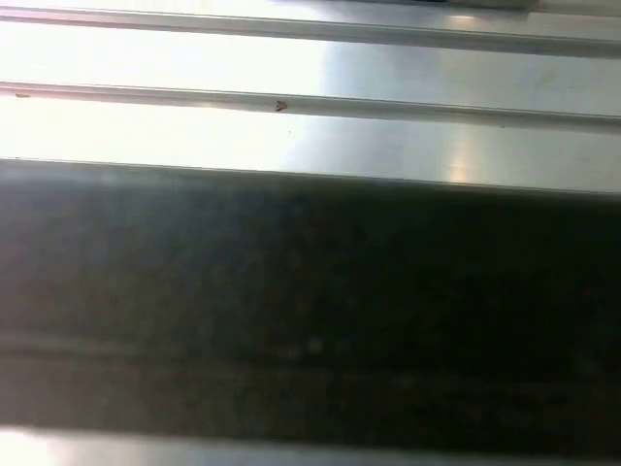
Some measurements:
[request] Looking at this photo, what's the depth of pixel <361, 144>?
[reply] 193 mm or so.
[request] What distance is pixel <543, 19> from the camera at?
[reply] Looks like 197 mm.
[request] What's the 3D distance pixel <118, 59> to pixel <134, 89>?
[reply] I'd say 18 mm.
